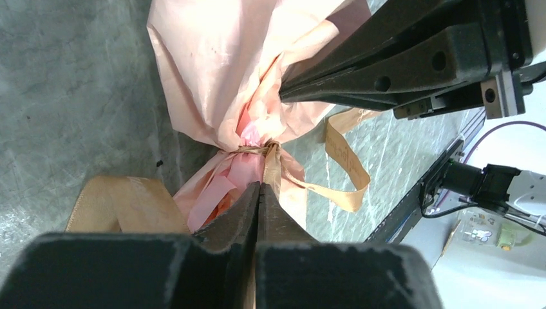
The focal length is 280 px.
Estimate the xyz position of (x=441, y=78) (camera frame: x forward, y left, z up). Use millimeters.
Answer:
(114, -70, 32)

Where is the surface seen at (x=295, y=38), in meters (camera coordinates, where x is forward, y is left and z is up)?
(0.149, -0.013, 0.063)

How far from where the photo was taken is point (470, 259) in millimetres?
1039

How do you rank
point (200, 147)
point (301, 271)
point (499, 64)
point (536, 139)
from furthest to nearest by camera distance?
1. point (536, 139)
2. point (200, 147)
3. point (499, 64)
4. point (301, 271)

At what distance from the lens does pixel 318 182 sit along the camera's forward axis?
28.3 cm

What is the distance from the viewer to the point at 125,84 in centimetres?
13.7

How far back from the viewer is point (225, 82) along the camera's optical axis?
0.137m

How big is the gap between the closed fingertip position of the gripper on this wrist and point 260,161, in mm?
16

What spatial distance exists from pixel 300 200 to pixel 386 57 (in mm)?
94

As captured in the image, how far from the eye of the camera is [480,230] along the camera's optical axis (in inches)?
39.04

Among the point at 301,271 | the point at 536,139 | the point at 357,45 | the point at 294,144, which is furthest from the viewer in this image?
the point at 536,139

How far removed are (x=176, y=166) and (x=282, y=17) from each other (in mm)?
104

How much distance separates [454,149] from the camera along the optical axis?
605mm

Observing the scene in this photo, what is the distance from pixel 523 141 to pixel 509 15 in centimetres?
81.8

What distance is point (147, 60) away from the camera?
0.140 meters

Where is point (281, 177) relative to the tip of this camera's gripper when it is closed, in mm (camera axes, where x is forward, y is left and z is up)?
(9, -11, 5)

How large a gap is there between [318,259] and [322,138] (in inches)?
9.39

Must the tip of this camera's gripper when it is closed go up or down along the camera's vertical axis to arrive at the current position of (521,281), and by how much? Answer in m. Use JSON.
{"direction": "down", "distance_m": 0.418}

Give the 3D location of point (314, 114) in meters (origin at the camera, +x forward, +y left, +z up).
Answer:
(0.200, -0.030, 0.030)

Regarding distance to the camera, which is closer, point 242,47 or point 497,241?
point 242,47

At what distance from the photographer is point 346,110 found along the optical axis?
27.7 cm

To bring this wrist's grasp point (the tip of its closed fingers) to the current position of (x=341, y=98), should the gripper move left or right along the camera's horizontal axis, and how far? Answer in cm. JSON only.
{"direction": "right", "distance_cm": 5.5}

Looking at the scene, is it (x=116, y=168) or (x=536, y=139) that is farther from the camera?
(x=536, y=139)

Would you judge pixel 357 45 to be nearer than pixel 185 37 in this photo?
No

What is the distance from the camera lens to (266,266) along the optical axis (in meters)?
0.032

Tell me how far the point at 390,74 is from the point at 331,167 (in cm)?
16.2

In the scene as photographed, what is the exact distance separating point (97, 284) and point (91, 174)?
130 mm
